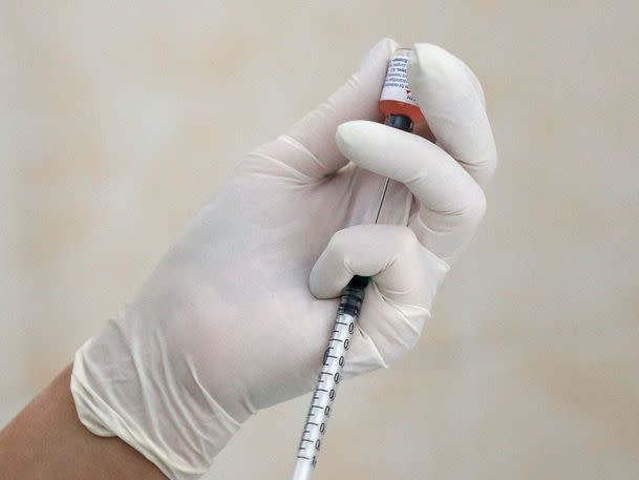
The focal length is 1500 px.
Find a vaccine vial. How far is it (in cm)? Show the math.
Location: (399, 94)
Edge pixels: (397, 49), (401, 128)
Apparent span = sqrt((401 - 397)^2 + (128 - 49)^2) = 79 px
Actual span ≈ 2.9 cm
Depth = focal length * actual span / apparent span = 1500 * 2.9 / 79 = 55.1 cm
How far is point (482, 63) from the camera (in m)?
0.76
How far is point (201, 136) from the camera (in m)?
0.73
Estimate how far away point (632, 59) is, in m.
0.75
